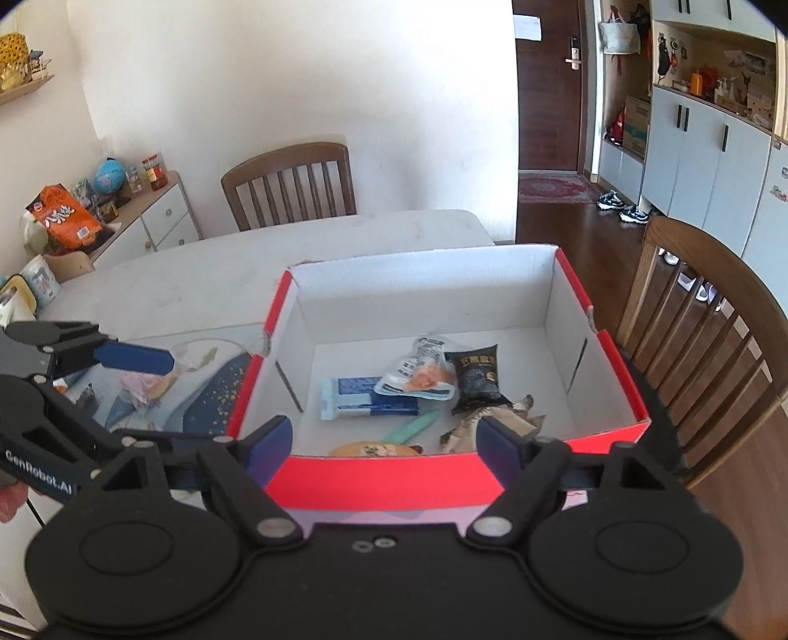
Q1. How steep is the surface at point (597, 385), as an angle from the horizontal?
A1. 89 deg

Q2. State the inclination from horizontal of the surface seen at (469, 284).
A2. 88 deg

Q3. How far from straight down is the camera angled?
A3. 49 deg

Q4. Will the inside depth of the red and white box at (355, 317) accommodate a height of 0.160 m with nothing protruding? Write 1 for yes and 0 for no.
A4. 0

